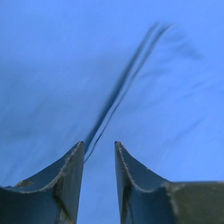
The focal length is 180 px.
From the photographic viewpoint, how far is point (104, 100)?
22.4 centimetres

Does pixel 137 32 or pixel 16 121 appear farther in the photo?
pixel 137 32

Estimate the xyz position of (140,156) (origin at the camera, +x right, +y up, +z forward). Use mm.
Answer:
(39, -61, 252)

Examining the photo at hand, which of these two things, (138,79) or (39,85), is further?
(138,79)

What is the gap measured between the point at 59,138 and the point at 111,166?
0.078m

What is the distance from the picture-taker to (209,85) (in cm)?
27.1

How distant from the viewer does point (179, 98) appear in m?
0.255

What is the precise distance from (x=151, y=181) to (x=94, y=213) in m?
0.210

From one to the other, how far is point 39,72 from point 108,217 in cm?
21.3

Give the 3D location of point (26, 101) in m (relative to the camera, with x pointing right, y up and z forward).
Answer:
(-0.093, 0.011, 0.196)

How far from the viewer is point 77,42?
0.203 metres

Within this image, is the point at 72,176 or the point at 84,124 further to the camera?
the point at 84,124

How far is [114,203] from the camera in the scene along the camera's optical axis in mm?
258

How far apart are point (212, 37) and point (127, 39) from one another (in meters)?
0.133

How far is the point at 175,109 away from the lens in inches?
10.04

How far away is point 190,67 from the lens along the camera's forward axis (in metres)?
0.256

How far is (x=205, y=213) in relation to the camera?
3.0cm
